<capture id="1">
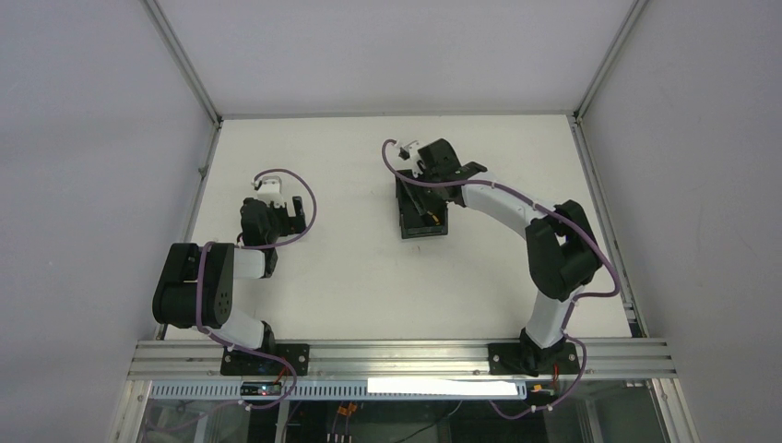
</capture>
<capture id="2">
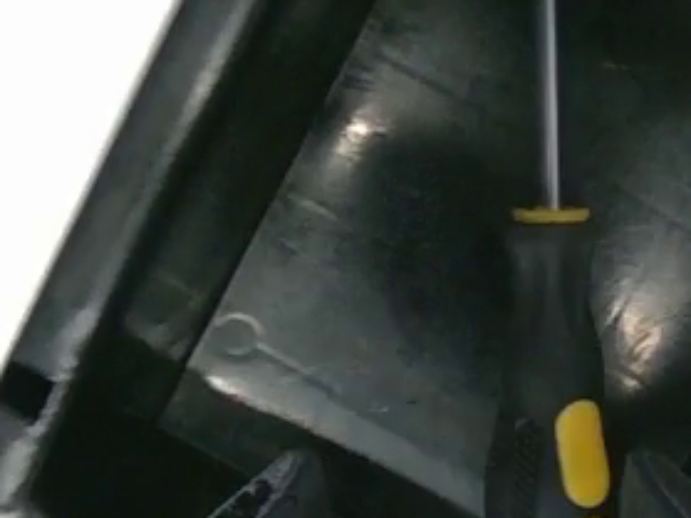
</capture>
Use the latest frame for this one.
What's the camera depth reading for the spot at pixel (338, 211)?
Estimated at 20.7 cm.
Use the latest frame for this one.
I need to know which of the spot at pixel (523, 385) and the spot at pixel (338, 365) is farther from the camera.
The spot at pixel (338, 365).
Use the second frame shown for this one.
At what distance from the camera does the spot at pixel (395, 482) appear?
Roughly 21.5 cm from the viewpoint.
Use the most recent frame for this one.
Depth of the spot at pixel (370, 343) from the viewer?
Roughly 21.1 cm.
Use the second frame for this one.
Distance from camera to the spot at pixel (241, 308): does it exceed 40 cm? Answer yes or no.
no
